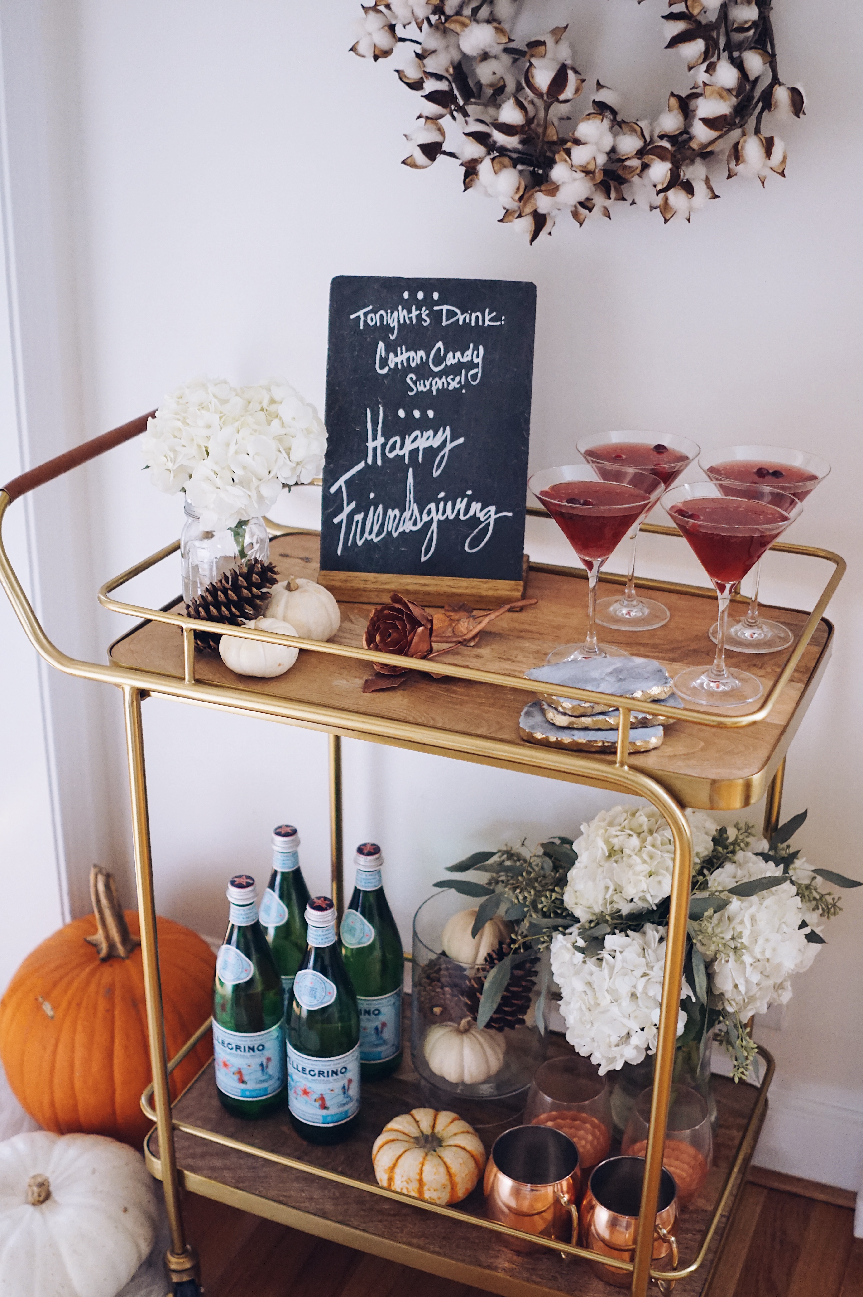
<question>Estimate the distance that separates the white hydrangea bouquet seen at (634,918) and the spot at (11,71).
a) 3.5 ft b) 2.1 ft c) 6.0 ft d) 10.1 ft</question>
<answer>a) 3.5 ft</answer>
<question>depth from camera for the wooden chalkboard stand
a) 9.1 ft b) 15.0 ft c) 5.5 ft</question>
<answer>c) 5.5 ft</answer>
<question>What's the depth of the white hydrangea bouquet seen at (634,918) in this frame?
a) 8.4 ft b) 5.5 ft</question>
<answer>b) 5.5 ft</answer>
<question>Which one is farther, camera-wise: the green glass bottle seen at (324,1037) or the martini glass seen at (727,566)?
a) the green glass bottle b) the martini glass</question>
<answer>a) the green glass bottle</answer>
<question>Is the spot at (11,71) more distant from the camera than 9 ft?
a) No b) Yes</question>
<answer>a) No</answer>
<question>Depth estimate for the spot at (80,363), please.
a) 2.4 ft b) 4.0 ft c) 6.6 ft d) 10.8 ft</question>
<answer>c) 6.6 ft</answer>
